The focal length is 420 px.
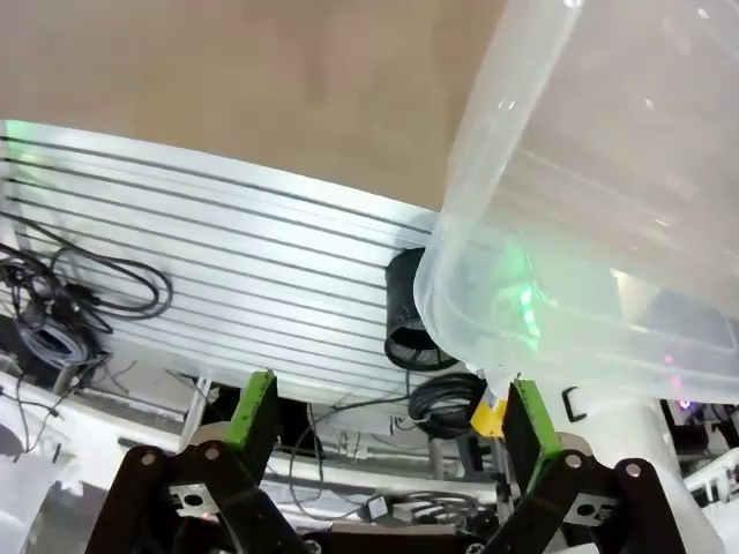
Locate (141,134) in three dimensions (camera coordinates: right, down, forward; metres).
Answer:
(-0.125, -0.081, 0.196)

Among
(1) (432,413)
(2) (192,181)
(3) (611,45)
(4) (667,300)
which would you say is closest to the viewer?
(3) (611,45)

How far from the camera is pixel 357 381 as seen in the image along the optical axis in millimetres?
616

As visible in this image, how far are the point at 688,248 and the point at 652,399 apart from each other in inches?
6.29

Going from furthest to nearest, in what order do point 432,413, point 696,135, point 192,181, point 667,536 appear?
point 432,413
point 192,181
point 696,135
point 667,536

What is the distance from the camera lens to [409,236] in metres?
0.430

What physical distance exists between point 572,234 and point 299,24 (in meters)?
0.192

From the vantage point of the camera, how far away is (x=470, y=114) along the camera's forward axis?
18.4 centimetres

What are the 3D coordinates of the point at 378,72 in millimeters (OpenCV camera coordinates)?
(4, -96, 175)

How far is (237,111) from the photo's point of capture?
0.621ft

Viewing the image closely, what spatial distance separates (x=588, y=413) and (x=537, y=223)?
18.9 cm

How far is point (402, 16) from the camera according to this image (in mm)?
155

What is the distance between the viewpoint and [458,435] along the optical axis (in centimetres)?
66.1

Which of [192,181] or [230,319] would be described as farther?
[230,319]

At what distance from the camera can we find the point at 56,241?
1.384ft

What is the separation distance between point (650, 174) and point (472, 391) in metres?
0.450

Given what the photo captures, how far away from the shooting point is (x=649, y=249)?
0.239m

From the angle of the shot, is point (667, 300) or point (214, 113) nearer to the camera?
point (214, 113)

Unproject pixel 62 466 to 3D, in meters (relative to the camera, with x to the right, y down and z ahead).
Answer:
(-0.635, 0.380, 0.639)

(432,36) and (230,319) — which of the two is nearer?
(432,36)

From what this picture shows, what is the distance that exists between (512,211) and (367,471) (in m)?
0.562

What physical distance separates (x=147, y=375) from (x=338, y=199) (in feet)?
1.548

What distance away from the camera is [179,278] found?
1.564ft
